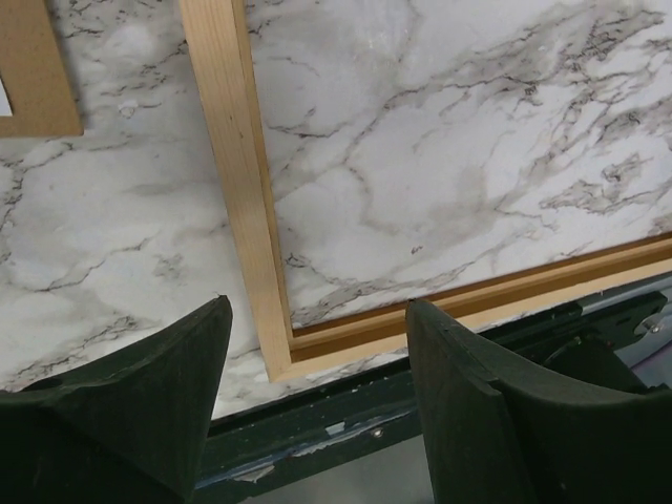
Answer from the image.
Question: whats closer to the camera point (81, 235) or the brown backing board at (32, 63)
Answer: The brown backing board at (32, 63), I think.

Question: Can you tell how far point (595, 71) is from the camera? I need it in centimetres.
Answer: I'd say 19.3 cm.

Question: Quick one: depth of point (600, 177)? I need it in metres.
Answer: Estimated at 0.243 m.

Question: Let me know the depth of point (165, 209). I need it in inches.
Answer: Looks like 6.7 in.

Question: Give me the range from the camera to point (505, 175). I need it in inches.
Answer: Around 8.6 in.

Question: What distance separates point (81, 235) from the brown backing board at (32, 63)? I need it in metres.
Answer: Best guess: 0.068 m.

